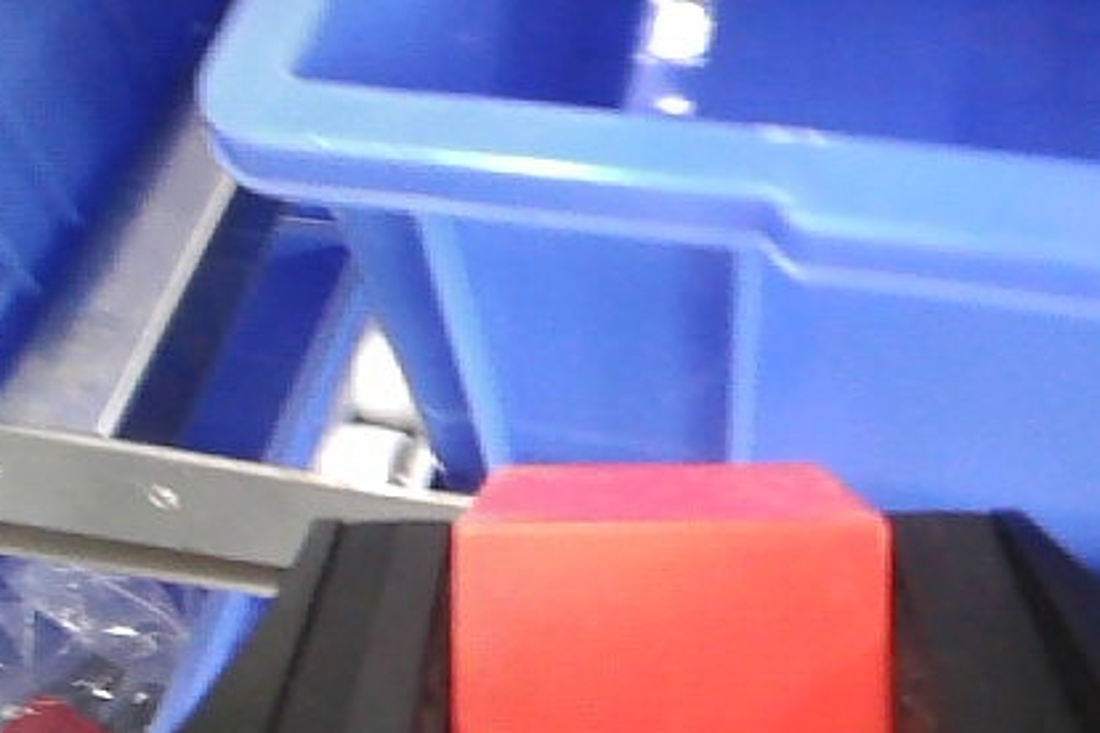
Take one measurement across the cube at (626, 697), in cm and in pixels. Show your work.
Physical size ≈ 3.3 cm
Edge pixels: (450, 697), (891, 697)
Size in the image = 891 - 450 = 441 px
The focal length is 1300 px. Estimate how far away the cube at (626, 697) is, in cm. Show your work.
Depth = focal length * physical size / size in the image = 1300 * 3.3 / 441 = 9.7 cm
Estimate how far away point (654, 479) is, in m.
0.12
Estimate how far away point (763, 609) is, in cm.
9.6
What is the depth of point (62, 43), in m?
0.41
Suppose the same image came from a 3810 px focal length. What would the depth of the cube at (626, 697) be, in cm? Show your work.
Depth = focal length * physical size / size in the image = 3810 * 3.3 / 441 = 28.5 cm
